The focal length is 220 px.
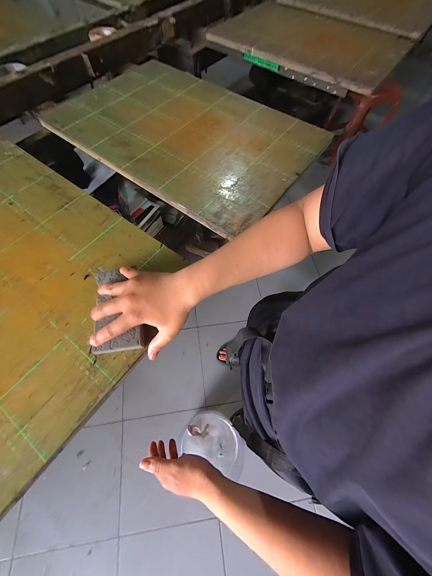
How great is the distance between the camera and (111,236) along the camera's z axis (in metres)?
0.39

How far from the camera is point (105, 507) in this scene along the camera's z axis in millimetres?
911

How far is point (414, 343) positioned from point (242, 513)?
28.4cm

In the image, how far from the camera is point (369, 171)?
0.656 ft

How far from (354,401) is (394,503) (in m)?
0.06

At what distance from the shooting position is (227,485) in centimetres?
29.6

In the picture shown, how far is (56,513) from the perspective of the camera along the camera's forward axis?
2.919 feet

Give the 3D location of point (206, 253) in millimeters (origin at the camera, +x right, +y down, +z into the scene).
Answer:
(-61, -217, 1412)

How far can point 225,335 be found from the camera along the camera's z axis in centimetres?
124.5

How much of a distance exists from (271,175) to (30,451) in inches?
22.66

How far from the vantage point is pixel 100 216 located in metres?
0.41

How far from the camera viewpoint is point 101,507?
2.981 ft

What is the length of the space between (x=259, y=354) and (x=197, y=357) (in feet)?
2.99

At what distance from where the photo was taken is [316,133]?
1.753 feet

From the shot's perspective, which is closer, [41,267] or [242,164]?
[41,267]

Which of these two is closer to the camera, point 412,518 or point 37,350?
point 412,518

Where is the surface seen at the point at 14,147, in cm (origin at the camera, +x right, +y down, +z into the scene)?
(-43.3, -30.1, 48.0)

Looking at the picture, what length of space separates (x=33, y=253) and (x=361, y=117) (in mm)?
2134

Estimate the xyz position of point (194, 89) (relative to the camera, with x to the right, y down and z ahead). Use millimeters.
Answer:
(-58, -528, 594)

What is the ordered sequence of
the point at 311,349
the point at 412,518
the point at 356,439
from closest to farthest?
the point at 412,518 < the point at 356,439 < the point at 311,349

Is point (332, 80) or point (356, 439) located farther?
point (332, 80)

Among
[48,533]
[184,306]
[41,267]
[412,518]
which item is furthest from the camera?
[48,533]

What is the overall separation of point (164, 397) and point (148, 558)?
55.3 centimetres
